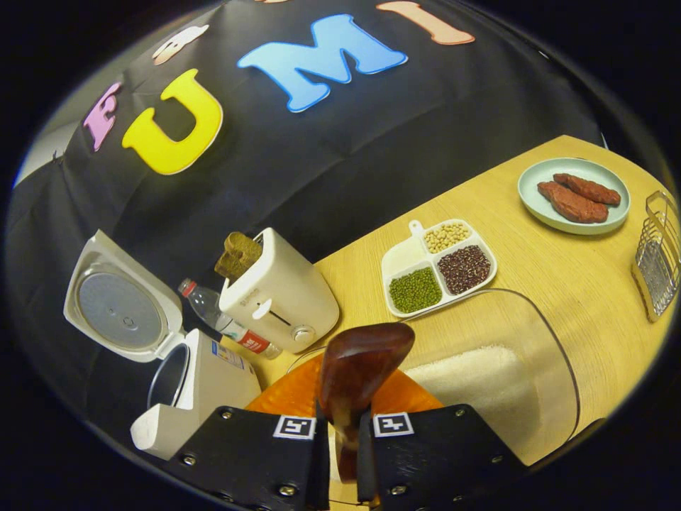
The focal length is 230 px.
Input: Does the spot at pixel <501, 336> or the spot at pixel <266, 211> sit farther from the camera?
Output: the spot at pixel <266, 211>
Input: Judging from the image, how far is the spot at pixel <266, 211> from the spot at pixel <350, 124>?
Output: around 31.4 cm
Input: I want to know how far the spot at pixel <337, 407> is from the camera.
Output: around 7.6 cm
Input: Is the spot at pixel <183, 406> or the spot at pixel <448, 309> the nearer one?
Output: the spot at pixel <183, 406>
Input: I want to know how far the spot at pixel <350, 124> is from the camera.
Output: around 43.8 cm
